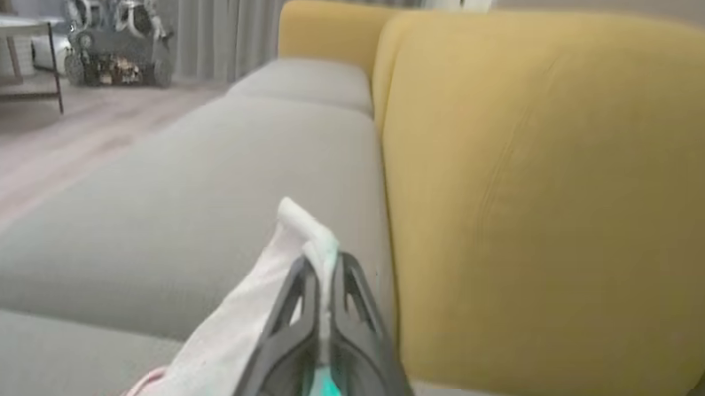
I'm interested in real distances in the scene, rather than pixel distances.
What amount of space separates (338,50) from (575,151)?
97.42 inches

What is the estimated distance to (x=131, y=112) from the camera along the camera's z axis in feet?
7.92

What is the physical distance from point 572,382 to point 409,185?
0.35 metres

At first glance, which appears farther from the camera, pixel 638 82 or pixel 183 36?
pixel 183 36

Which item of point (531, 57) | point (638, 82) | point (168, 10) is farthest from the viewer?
point (168, 10)

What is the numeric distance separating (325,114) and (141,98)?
195.2cm

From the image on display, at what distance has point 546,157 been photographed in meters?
0.38

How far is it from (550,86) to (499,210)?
11.2cm

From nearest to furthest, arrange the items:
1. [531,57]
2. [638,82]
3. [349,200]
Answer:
[638,82]
[531,57]
[349,200]

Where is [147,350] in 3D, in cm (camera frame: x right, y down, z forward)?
(-18.1, 13.5, 36.5)

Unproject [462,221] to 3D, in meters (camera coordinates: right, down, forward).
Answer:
(0.108, 0.024, 0.439)

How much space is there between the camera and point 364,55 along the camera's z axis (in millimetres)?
2663

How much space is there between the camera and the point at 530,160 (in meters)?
0.39

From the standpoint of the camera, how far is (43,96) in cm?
213.6

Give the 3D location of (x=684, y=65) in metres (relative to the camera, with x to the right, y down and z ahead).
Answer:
(0.262, -0.105, 0.367)

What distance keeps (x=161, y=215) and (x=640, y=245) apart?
1.855 feet

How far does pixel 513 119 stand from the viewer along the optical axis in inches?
15.78

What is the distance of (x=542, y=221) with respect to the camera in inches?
15.57

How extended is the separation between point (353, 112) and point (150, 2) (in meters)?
2.37

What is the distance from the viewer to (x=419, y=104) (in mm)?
784

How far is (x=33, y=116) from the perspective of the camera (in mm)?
2139

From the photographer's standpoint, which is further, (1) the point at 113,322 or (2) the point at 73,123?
(2) the point at 73,123

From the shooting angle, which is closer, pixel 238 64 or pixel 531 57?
pixel 531 57
